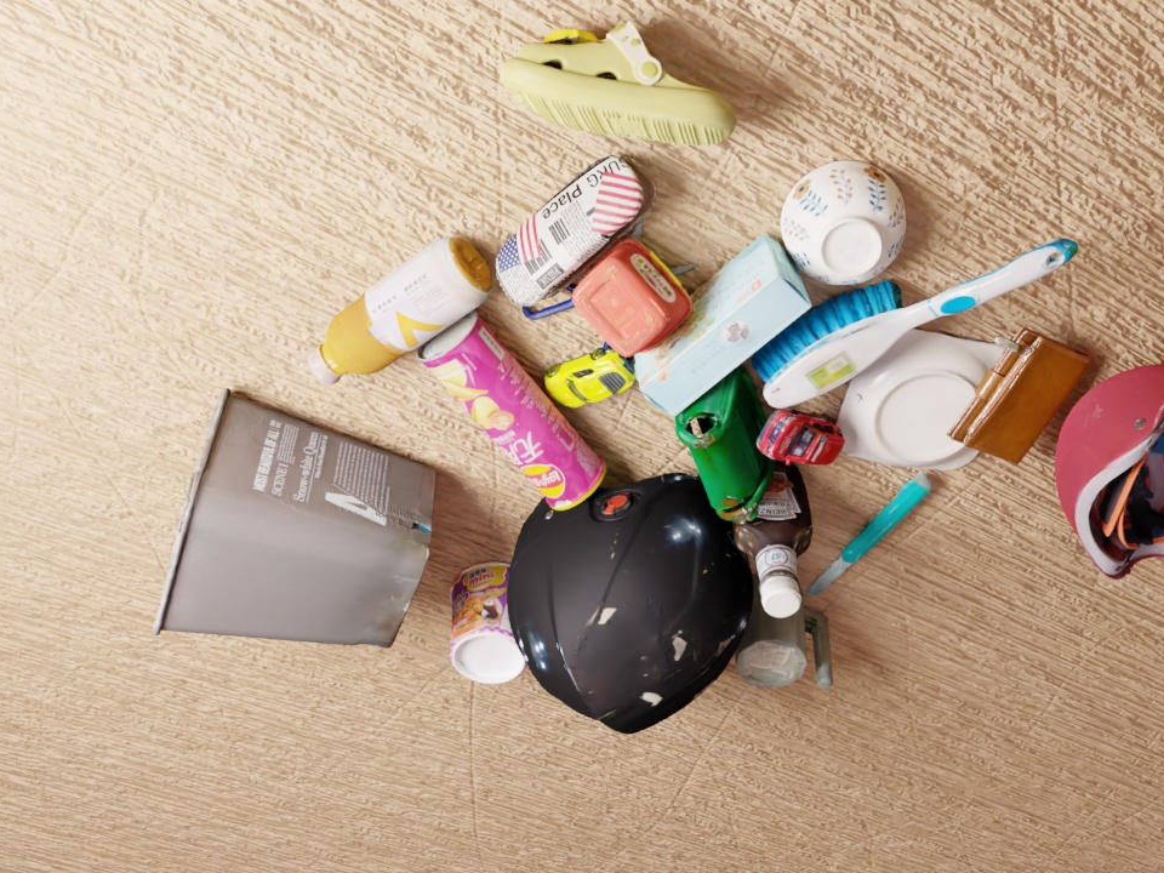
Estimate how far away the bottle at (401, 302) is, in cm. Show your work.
Opposite edges: (312, 373), (483, 257)
True span parallel to the image plane ≈ 18.8 cm
Span in pixels = √((483 - 312)² + (373 - 257)²) = 207 px
Focal length ≈ 1110 px
Distance = focal length × true span / span in pixels = 1110 × 18.8 / 207 = 100.8 cm
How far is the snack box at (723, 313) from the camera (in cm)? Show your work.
Opposite edges: (639, 390), (794, 265)
True span parallel to the image plane ≈ 18.2 cm
Span in pixels = √((794 - 639)² + (390 - 265)²) = 199 px
Distance = focal length × true span / span in pixels = 1110 × 18.2 / 199 = 101.5 cm
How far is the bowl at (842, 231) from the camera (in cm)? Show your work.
Opposite edges: (779, 223), (906, 223)
True span parallel to the image plane ≈ 11.2 cm
Span in pixels = 906 - 779 = 127 px
Distance = focal length × true span / span in pixels = 1110 × 11.2 / 127 = 97.9 cm
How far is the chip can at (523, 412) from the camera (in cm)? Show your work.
Opposite edges: (443, 331), (589, 497)
True span parallel to the image plane ≈ 21.5 cm
Span in pixels = √((589 - 443)² + (497 - 331)²) = 221 px
Distance = focal length × true span / span in pixels = 1110 × 21.5 / 221 = 108.0 cm
